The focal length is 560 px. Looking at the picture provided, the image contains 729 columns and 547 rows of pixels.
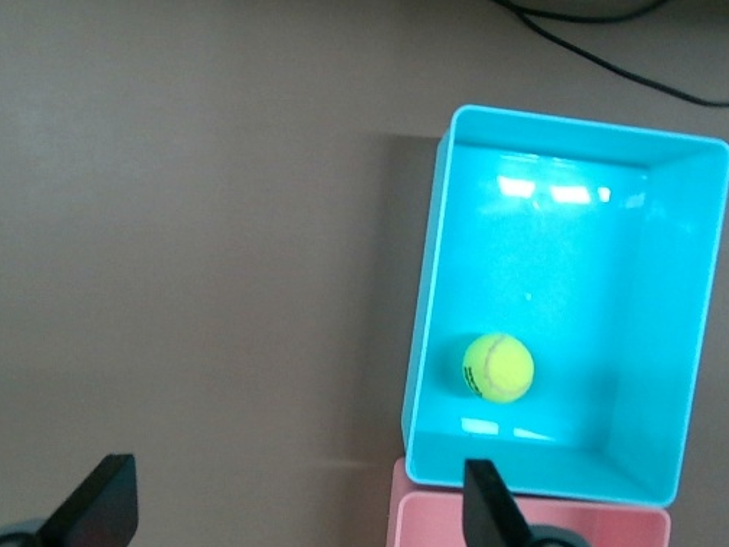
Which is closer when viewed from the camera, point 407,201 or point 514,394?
point 514,394

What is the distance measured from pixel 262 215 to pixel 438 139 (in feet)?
0.629

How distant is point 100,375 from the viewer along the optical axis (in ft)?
1.813

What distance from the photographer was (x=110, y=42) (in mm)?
530

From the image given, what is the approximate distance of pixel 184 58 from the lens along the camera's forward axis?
1.760 feet

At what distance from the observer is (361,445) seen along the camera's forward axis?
578 mm

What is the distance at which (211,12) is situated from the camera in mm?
535

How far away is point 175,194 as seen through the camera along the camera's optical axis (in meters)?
0.546

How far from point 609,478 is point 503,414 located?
0.367 ft

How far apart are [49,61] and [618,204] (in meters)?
0.585

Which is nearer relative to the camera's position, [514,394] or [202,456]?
[514,394]

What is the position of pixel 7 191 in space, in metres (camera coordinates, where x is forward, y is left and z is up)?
(0.533, 0.352, 0.081)

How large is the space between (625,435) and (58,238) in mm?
599

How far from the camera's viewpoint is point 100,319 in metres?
0.549

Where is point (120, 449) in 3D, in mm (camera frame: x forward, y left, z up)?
(559, 249, -180)

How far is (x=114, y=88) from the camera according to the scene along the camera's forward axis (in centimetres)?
53.4

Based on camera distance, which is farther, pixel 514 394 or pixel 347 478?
pixel 347 478
